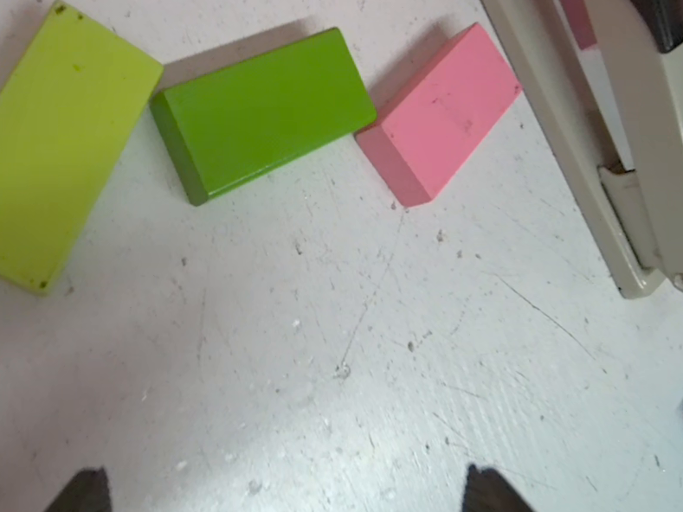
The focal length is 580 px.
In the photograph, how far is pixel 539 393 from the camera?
216mm

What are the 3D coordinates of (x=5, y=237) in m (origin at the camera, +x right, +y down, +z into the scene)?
(-0.072, -0.004, 0.119)

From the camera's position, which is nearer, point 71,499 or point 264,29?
point 71,499

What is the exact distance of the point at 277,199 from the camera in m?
0.168

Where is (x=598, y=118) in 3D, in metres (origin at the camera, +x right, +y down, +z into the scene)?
(0.098, -0.051, 0.230)

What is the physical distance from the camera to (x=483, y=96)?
19.5 centimetres

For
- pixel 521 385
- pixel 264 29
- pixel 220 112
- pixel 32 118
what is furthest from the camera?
pixel 521 385

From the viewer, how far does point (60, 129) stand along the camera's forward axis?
12.5cm

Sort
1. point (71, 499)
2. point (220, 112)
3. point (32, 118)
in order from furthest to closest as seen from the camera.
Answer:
1. point (220, 112)
2. point (32, 118)
3. point (71, 499)

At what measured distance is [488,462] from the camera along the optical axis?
201 mm

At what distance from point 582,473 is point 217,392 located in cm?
13.7

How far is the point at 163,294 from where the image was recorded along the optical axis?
0.490 ft

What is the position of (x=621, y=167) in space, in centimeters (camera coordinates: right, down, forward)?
(10.5, -3.3, 23.0)

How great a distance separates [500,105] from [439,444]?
105 mm

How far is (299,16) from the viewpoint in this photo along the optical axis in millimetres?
177

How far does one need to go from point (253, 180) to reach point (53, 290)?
0.182 feet

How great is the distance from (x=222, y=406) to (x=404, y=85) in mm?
110

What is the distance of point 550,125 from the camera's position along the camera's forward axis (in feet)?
0.743

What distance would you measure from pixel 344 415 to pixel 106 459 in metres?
0.066

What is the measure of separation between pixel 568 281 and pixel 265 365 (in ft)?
0.411

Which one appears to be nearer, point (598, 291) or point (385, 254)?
point (385, 254)

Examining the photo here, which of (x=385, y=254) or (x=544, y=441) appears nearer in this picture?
(x=385, y=254)

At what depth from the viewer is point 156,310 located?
148 mm
